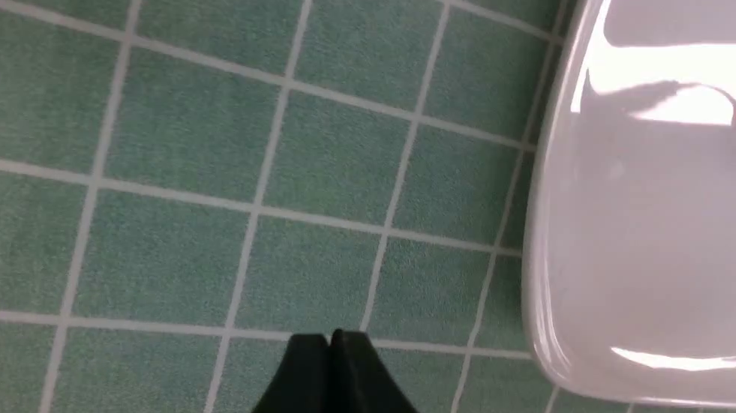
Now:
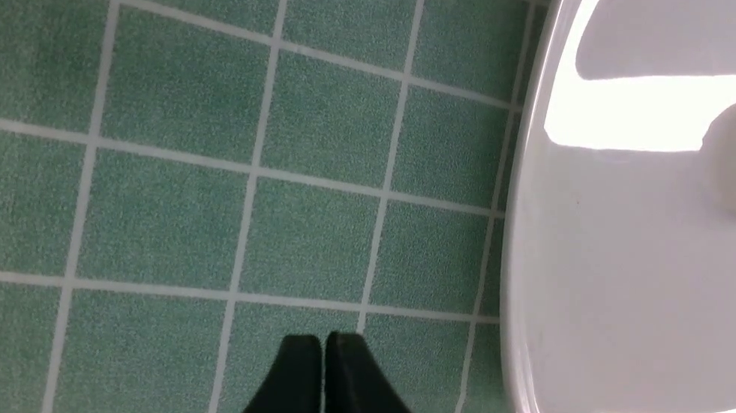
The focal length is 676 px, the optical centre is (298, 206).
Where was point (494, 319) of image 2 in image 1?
[516, 253]
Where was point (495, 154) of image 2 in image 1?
[527, 83]
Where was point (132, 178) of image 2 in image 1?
[161, 84]
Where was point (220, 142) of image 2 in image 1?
[251, 52]
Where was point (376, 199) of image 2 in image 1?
[405, 122]
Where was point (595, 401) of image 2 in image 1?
[612, 334]
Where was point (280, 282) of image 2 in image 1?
[305, 200]
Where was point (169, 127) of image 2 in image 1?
[200, 33]
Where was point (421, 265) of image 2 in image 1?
[446, 192]
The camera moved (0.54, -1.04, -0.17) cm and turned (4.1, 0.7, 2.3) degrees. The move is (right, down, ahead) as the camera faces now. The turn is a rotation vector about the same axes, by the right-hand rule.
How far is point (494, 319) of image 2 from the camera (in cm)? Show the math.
Same point in image 1: (516, 253)
Lens distortion: small
With the camera's turn undone = (516, 253) rotated by (-4.1, -0.7, -2.3) degrees = (511, 293)
Shift in y = 293 - 319 = -26 px
Pixels from centre = 293 - 206 = 87 px
Depth = (focal length × move down - pixels from centre × move ahead) / shift = (676 × (-1.04) - 87 × (-0.17)) / (-26) = (-703.04 - (-14.79)) / (-26) = -688.25 / (-26) = 26.5 cm
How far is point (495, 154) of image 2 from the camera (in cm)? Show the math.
Same point in image 1: (527, 83)
Lens distortion: small
With the camera's turn undone = (527, 83) rotated by (-4.1, -0.7, -2.3) degrees = (511, 124)
Shift in y = 124 - 154 = -30 px
Pixels from centre = 124 - 206 = -82 px
Depth = (focal length × move down - pixels from centre × move ahead) / shift = (676 × (-1.04) - (-82) × (-0.17)) / (-30) = (-703.04 - 13.94) / (-30) = -716.98 / (-30) = 23.9 cm
